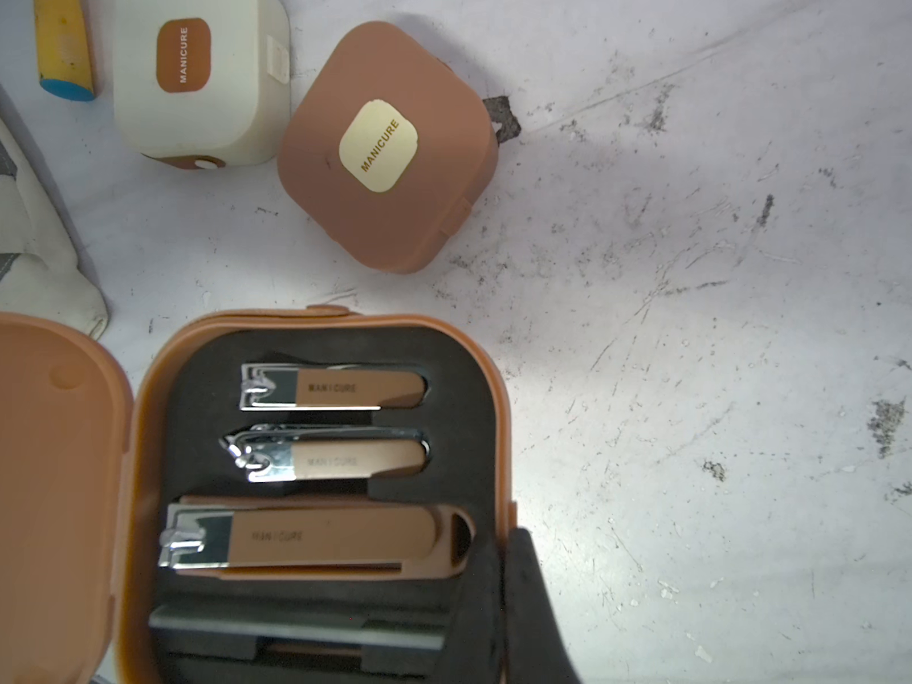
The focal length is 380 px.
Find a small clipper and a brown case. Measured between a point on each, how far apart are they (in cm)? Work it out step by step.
Small clipper: at (278, 386), depth ≈ 9.7 cm
Brown case: at (392, 226), depth ≈ 21.1 cm
Gap across the image ≈ 6.8 cm
Depth gap = 21.1 − 9.7 = 11.4 cm
Distance = √(gap across the image² + depth gap²) = √(6.8² + 11.4²) = 13.3 cm
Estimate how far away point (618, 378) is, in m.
0.22
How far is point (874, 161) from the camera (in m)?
0.19
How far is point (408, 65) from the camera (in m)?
0.21
